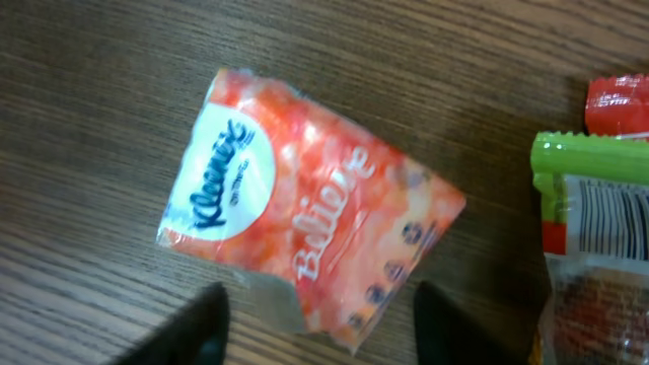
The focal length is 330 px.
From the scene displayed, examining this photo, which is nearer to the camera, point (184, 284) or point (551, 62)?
point (551, 62)

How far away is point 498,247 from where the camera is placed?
0.12 metres

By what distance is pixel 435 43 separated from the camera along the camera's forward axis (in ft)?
0.35

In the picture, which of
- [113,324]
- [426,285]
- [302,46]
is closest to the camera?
[426,285]

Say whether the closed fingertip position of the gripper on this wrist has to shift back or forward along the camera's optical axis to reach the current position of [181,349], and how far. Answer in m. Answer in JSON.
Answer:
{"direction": "back", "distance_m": 0.031}

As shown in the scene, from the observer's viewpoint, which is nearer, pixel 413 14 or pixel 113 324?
pixel 413 14

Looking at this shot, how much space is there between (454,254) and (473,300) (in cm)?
1.9

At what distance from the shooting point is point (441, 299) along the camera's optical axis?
0.08 metres

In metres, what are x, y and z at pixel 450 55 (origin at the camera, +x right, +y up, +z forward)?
(0.041, 0.042, 0.108)

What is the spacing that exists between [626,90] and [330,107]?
91 mm

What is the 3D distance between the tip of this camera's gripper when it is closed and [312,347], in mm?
48

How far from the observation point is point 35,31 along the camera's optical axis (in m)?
0.12

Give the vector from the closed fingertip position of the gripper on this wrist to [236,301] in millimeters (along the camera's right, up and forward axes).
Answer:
(-34, -13, 34)

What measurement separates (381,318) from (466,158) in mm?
68

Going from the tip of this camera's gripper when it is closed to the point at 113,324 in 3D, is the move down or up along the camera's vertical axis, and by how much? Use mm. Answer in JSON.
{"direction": "down", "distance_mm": 25}

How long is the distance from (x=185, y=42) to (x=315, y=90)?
4.8 centimetres

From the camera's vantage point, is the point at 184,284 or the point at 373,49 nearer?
the point at 373,49

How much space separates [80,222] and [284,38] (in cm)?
10.6

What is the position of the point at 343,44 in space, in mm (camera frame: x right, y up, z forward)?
(6, 46, 109)

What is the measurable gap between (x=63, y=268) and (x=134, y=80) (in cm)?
8.2

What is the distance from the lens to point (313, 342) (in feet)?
0.43

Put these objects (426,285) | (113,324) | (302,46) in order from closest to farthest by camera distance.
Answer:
1. (426,285)
2. (302,46)
3. (113,324)

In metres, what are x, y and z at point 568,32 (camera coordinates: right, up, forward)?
(0.077, 0.048, 0.104)

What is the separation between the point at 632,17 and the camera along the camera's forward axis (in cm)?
10.2

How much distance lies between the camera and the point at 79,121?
0.396 ft

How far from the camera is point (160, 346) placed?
6.1 centimetres

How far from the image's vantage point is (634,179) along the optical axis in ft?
0.28
